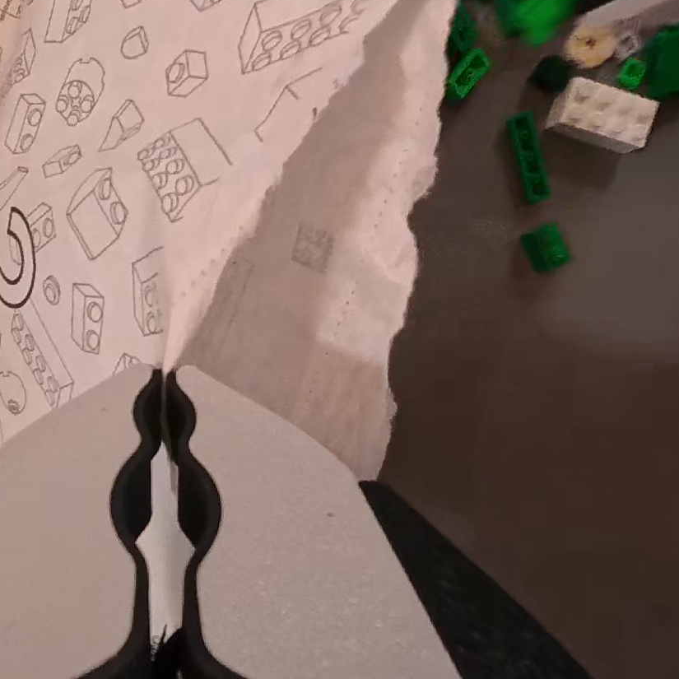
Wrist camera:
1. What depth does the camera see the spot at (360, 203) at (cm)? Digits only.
14.9
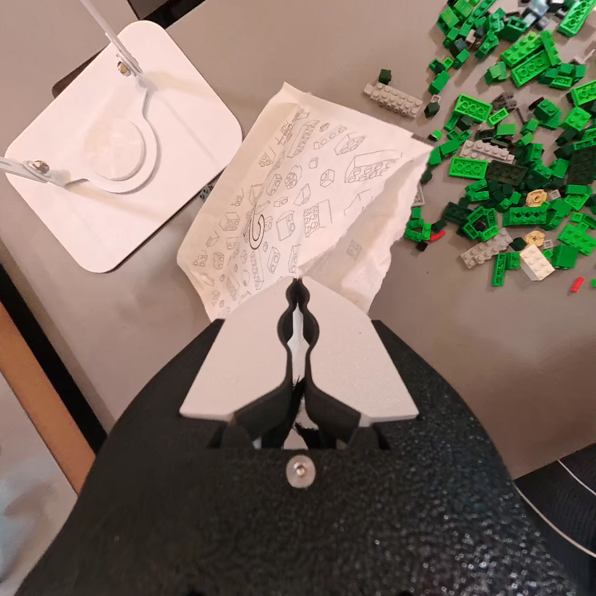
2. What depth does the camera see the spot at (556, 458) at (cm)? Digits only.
25.8
